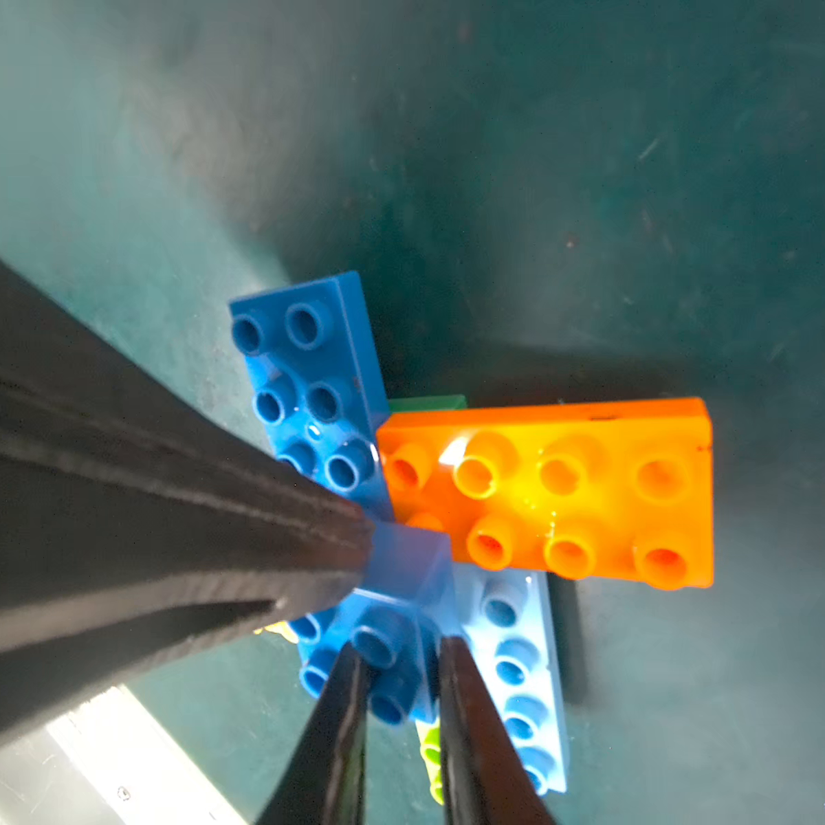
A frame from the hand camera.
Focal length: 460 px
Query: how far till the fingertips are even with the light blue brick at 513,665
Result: 12mm
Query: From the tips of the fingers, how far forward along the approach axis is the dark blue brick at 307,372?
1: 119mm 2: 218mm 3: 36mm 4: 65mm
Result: 3
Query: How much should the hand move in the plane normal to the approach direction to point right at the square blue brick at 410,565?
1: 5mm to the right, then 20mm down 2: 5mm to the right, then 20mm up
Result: 2
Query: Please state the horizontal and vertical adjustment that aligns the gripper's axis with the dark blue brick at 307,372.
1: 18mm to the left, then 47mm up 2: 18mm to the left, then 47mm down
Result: 1
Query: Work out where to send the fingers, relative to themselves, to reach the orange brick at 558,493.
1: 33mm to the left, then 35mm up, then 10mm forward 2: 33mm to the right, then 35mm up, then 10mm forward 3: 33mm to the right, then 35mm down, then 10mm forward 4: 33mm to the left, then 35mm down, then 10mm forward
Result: 2
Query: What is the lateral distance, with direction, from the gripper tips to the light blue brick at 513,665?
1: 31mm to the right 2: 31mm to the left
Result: 1
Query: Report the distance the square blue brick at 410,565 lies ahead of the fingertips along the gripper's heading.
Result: 7mm
